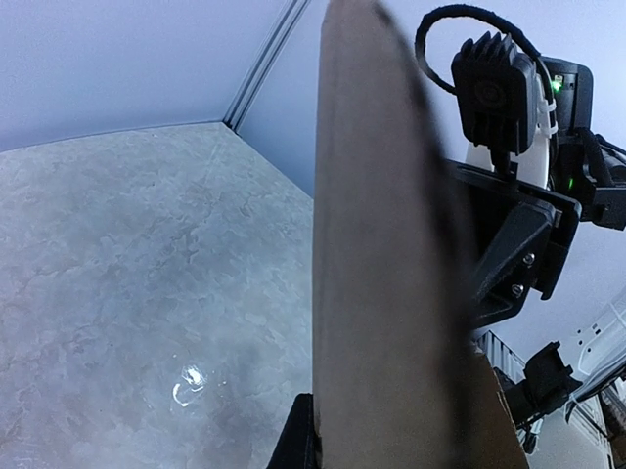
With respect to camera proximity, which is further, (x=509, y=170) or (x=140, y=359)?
(x=140, y=359)

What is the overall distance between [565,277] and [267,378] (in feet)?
1.931

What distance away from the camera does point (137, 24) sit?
0.380 meters

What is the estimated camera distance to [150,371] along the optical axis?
259mm

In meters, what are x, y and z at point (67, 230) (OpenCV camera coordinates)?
(-0.265, -0.006, 0.305)

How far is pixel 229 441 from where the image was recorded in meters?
0.251

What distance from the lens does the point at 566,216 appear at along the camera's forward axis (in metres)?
0.150

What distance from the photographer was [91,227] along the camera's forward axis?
0.328 meters

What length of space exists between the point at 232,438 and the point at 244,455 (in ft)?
0.061

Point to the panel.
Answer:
(381,245)

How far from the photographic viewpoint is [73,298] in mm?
261

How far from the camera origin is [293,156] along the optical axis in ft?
2.389

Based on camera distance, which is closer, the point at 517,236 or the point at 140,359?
the point at 517,236

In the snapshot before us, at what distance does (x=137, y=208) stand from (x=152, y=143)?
0.168 meters

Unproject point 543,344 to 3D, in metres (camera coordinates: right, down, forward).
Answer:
(0.494, 0.235, 0.605)

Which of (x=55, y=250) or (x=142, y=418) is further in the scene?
(x=55, y=250)

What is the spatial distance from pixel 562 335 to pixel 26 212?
3.023 feet

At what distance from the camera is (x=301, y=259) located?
19.51 inches
